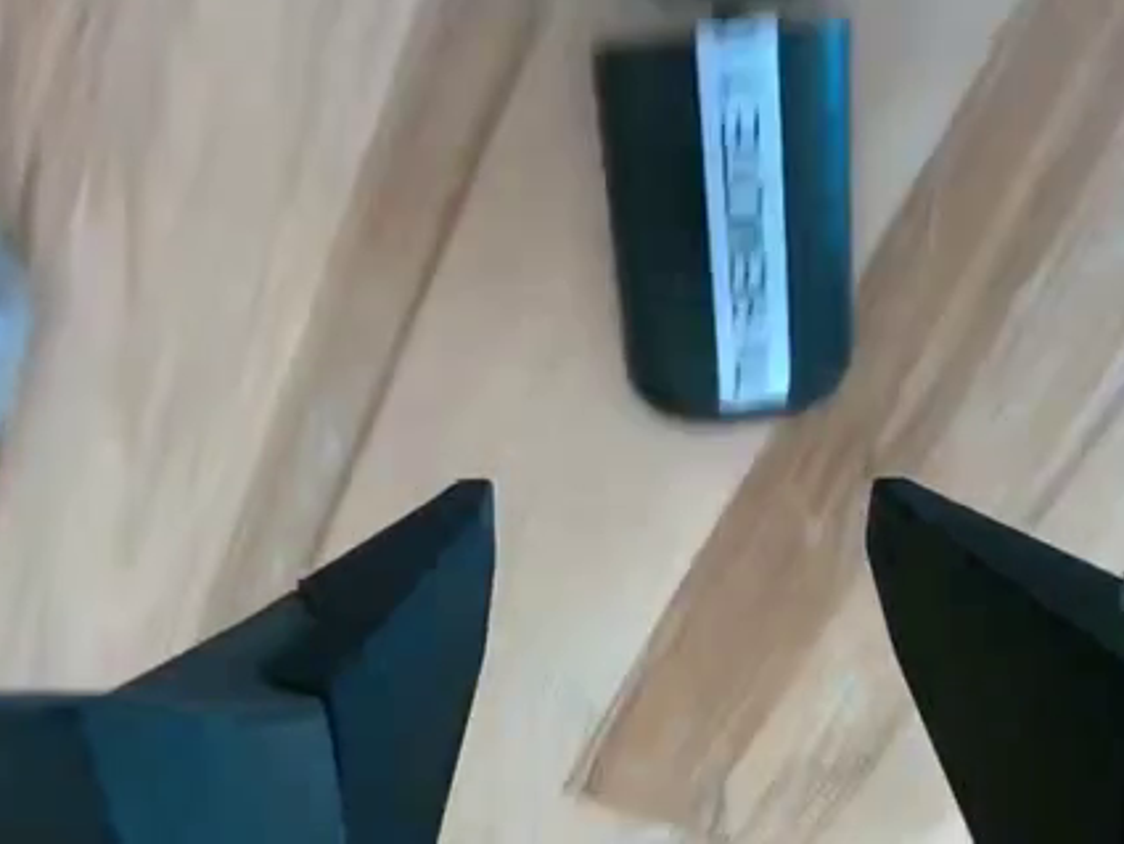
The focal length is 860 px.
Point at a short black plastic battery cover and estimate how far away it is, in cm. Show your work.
Location: (720, 101)
Edges: (721, 20), (726, 416)
Span in the image = sqrt((726 - 721)^2 + (416 - 20)^2) = 396 px
True span: about 6.4 cm
Distance from the camera = focal length * true span / span in the image = 860 * 6.4 / 396 = 13.9 cm
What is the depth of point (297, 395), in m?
0.160
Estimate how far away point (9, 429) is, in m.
0.161
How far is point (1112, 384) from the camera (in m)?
0.164
